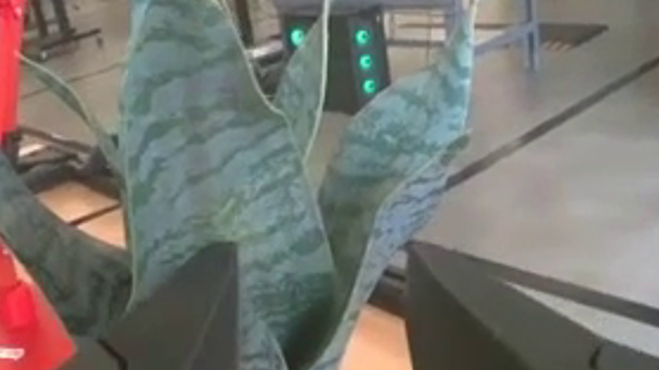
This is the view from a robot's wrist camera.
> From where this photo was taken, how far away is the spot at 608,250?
234.4 centimetres or so.
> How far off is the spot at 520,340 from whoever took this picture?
It's about 7.8 centimetres away.
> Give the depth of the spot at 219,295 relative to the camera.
About 8.4 centimetres from the camera.
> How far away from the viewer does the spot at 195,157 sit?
About 14.8 centimetres from the camera.
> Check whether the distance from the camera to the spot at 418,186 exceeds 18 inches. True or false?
false
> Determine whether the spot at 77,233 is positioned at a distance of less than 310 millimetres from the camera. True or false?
true
